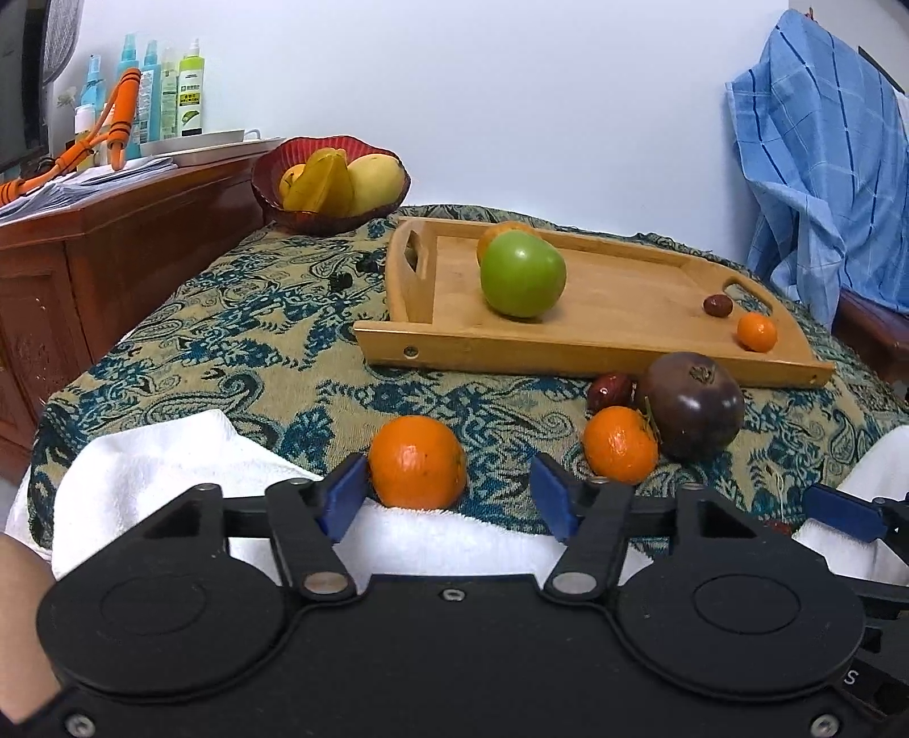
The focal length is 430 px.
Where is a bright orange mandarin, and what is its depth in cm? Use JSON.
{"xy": [416, 461], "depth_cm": 15.1}
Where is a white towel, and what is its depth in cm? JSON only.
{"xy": [171, 458], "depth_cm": 15.3}
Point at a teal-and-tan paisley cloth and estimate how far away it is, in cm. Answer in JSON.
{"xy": [238, 341], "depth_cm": 26.7}
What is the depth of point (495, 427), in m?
0.217
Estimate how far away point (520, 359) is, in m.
0.243
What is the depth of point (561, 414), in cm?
22.5
